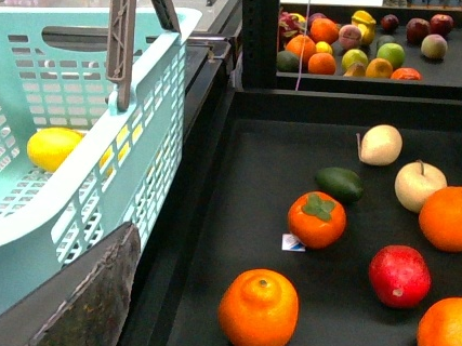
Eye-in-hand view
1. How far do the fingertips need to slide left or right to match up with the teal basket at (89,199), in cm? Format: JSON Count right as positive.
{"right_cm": -12.4}
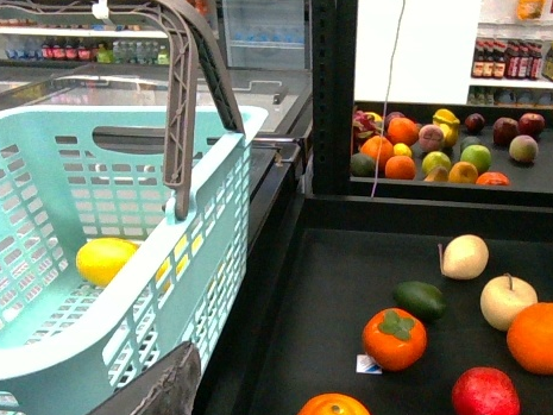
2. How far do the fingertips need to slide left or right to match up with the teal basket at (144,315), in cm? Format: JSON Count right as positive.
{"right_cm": -12.4}
